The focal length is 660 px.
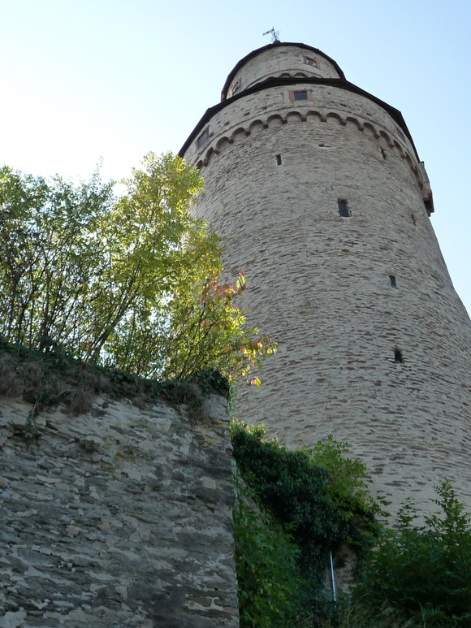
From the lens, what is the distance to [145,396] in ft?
20.4

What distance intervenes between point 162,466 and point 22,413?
124 centimetres

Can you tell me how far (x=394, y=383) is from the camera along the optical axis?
10.7 metres

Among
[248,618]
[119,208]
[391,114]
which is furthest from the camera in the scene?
[391,114]

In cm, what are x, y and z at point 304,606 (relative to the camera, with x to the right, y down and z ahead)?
(74, 313, 740)

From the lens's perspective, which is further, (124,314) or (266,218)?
(266,218)

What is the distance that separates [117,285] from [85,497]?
2798 millimetres

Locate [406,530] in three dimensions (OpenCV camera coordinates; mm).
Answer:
(1867, 2357, 7460)

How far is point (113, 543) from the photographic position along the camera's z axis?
510 centimetres

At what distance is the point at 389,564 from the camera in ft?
23.1

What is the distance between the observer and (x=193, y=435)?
6122 mm

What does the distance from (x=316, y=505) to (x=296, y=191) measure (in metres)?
7.21

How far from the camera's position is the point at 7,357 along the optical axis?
18.9ft

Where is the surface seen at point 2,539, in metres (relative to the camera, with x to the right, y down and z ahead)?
(-1.61, 1.55, 4.71)

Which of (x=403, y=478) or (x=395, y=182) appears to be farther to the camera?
(x=395, y=182)

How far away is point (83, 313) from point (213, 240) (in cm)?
213

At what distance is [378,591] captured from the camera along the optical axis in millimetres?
7014

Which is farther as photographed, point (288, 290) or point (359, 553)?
point (288, 290)

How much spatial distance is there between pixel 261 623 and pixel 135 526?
144cm

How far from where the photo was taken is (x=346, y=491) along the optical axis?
9064 mm

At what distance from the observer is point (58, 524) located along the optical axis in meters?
4.98

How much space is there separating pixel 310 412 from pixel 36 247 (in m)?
5.23

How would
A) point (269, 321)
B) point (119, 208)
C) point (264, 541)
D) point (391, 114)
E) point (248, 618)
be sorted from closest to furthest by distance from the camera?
point (248, 618)
point (264, 541)
point (119, 208)
point (269, 321)
point (391, 114)
